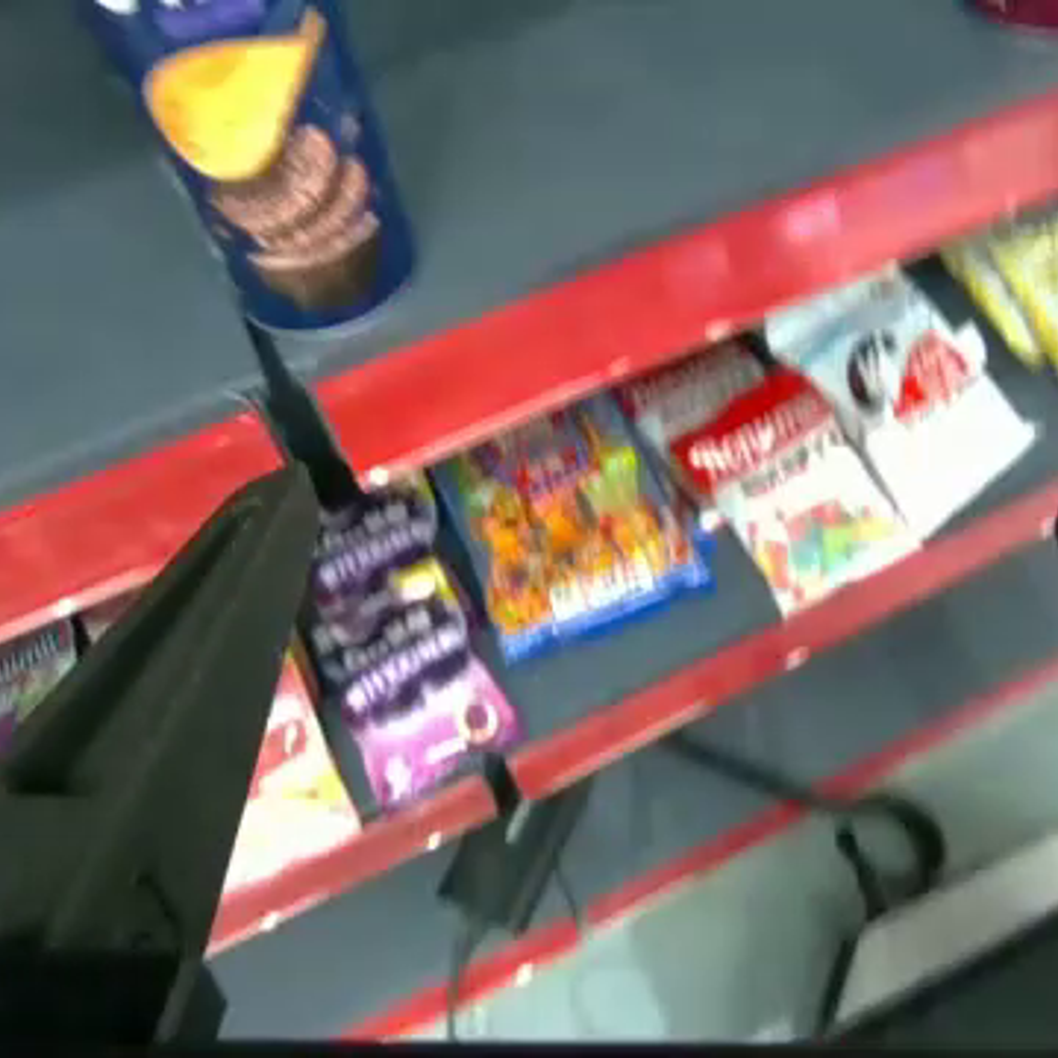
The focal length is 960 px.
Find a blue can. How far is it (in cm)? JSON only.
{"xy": [242, 72], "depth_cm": 24.1}
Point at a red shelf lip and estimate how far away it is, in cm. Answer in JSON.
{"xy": [692, 289], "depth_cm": 34.2}
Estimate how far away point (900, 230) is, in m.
0.364
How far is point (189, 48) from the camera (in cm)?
23.3
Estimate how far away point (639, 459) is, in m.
0.742
